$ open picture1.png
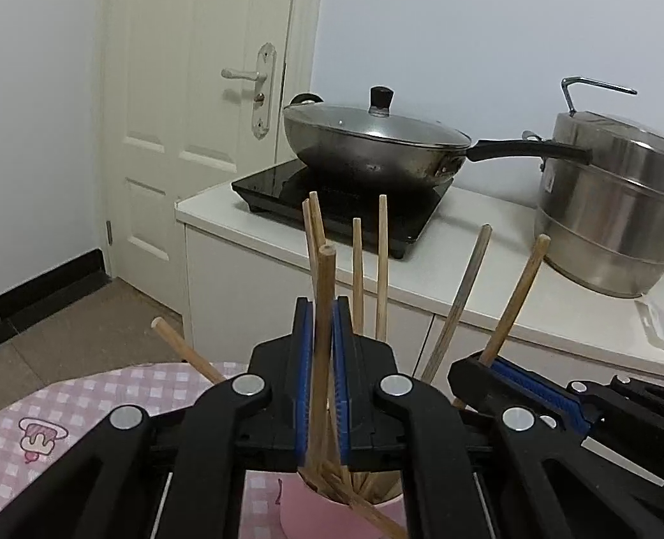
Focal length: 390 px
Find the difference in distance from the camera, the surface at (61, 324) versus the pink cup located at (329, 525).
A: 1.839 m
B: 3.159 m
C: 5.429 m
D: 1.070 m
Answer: D
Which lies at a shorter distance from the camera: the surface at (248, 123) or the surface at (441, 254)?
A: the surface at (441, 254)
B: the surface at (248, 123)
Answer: A
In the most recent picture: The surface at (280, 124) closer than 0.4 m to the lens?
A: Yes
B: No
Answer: B
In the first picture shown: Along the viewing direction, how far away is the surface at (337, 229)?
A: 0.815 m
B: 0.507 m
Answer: B
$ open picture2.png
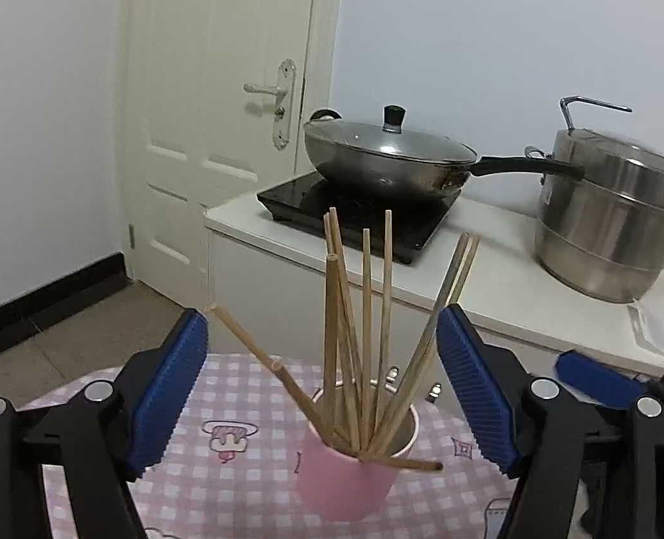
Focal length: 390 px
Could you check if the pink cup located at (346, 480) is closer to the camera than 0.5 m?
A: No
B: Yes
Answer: B
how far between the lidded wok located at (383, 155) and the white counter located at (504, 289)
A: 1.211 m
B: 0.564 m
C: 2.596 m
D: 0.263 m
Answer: D
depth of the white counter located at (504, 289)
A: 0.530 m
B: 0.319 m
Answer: A
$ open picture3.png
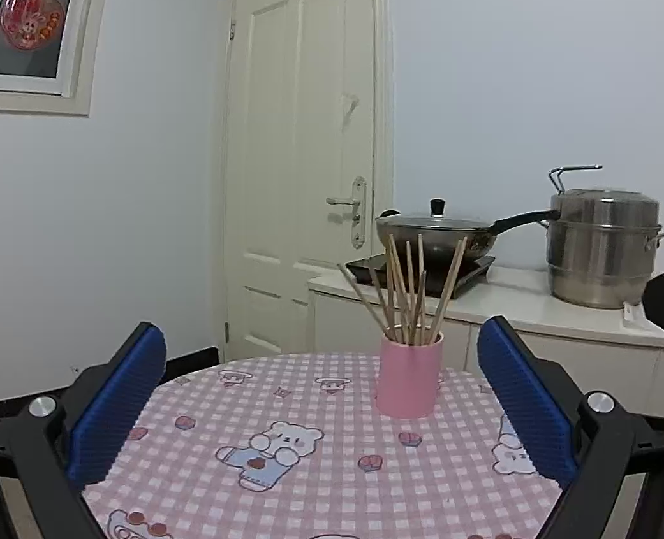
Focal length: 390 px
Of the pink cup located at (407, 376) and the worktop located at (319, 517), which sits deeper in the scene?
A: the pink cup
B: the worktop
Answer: A
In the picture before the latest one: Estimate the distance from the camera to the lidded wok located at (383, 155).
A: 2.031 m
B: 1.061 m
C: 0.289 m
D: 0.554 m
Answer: D
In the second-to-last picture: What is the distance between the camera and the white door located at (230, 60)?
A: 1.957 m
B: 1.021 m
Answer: B
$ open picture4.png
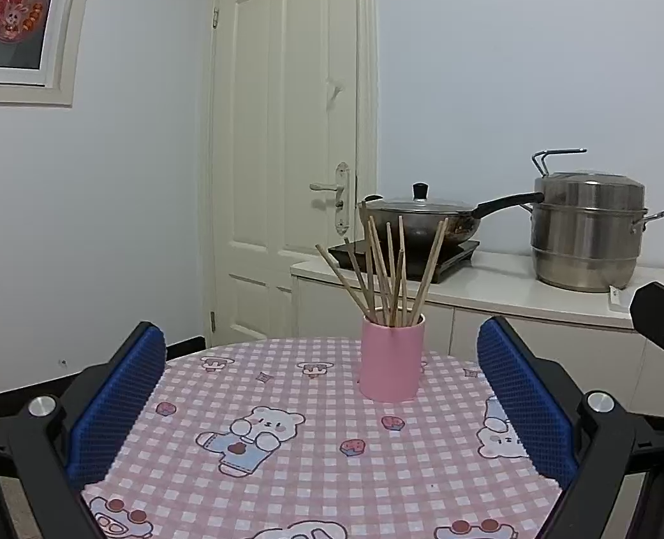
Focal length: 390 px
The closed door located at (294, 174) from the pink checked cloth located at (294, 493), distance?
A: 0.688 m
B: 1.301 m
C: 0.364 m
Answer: B
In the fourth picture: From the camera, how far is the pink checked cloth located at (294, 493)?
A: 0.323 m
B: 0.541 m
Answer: A
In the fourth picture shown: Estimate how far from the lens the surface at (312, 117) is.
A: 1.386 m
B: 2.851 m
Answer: A
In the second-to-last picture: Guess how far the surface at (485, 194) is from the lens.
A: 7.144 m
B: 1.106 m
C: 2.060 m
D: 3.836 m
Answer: B
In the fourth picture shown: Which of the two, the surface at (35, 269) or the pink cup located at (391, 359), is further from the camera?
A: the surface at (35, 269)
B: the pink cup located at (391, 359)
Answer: A
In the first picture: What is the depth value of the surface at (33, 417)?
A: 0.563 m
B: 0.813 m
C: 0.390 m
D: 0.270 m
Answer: D
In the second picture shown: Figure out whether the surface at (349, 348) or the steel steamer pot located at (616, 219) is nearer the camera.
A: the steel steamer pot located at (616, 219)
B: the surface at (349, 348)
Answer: B
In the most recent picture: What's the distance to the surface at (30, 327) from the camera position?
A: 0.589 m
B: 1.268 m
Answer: B
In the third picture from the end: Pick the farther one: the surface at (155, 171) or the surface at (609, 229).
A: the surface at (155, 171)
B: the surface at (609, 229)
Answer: A
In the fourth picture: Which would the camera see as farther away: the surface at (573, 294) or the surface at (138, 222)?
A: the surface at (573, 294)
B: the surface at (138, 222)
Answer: B
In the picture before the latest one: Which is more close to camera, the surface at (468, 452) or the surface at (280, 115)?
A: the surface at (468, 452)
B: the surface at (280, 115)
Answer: A
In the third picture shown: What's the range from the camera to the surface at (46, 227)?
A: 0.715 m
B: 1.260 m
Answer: B
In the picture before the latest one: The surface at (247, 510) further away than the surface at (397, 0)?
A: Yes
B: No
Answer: B
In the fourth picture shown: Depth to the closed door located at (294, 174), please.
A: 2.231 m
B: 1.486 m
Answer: B
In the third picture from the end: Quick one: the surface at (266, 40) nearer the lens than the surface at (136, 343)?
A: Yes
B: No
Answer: A
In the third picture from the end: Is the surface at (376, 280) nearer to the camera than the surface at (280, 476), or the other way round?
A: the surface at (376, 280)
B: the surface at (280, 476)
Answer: B
